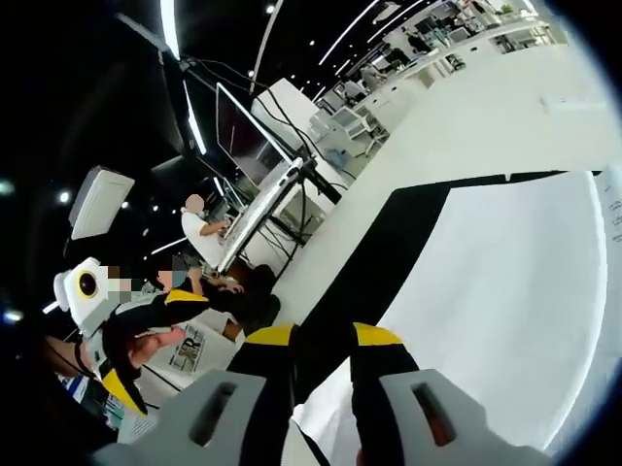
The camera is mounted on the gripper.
Which one is farther, camera-wise: point (473, 294) or point (379, 107)?
point (379, 107)
Along the viewing direction, how far away is point (291, 158)?
0.370 metres
Can you estimate how far point (473, 346) is from point (291, 158)?
0.388 metres
Which of point (377, 127) and point (285, 101) is at the front, depth-wise?
point (377, 127)
What's the z-distance of point (255, 212) from the camera?
0.357 metres
